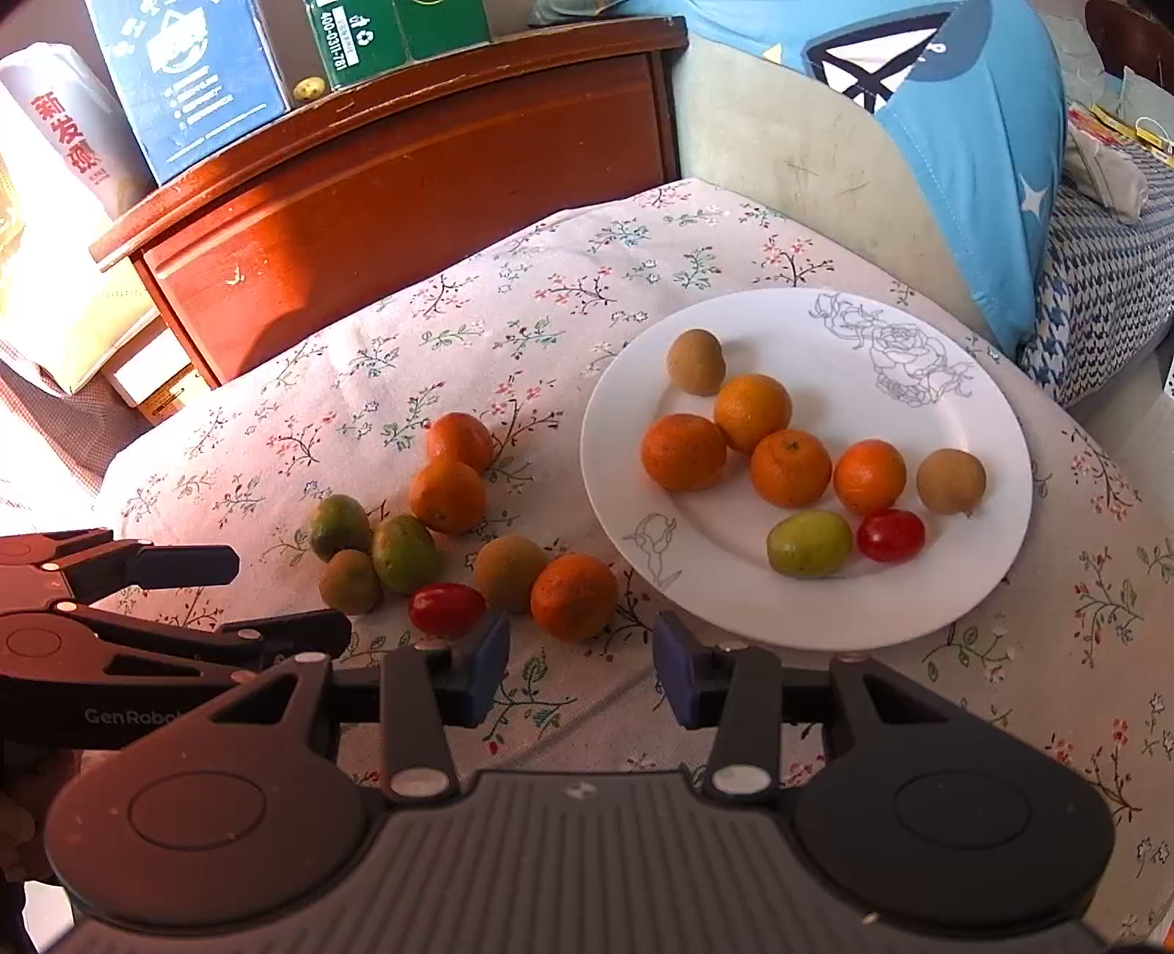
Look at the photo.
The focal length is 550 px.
A gripper closing on the brown fruit at (x=695, y=362) needs an opening of about 2.7 centimeters.
Between the blue box at (x=213, y=100) and the white plate at (x=862, y=369), the one that comes first in depth is the white plate.
